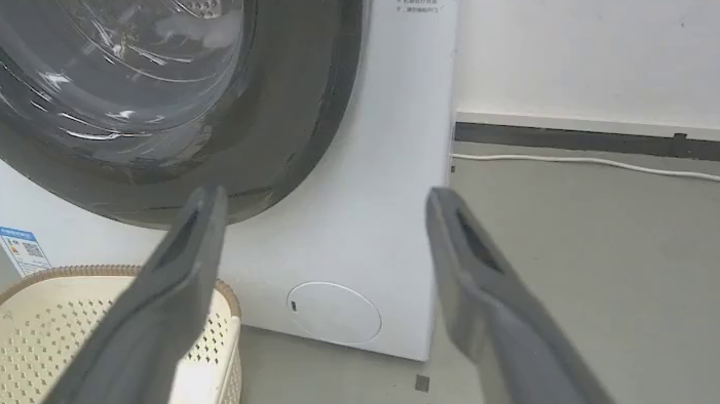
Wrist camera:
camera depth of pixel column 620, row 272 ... 0.764 m
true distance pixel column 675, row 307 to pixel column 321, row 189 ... 0.535 m
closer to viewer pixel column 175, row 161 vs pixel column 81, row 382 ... Pixel column 81, row 382
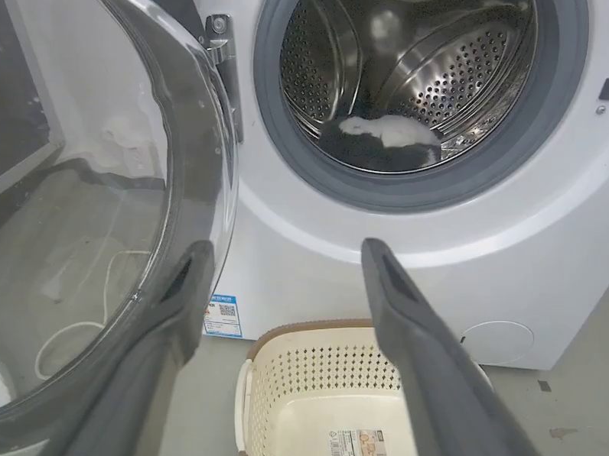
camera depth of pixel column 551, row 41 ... 0.371 m
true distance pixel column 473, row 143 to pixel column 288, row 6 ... 0.300 m
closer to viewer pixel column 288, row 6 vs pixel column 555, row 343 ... Pixel column 288, row 6
